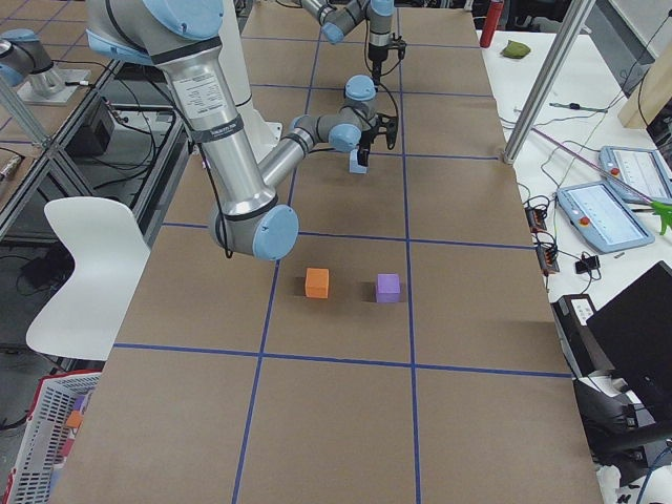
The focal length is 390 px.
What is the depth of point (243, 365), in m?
1.003
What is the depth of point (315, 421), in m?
0.928
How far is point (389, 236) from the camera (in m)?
1.239
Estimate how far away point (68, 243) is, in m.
1.524
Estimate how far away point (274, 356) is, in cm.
101.6
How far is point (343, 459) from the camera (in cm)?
88.2
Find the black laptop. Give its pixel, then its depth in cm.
(634, 329), 86.2 cm
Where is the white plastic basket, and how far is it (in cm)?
(38, 460), 149.0 cm
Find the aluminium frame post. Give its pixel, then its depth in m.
(574, 24), 1.020 m
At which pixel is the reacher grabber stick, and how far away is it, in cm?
(664, 207), 134.7 cm
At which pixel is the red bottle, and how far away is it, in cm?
(491, 22), 198.7 cm
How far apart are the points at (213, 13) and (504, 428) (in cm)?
103.4
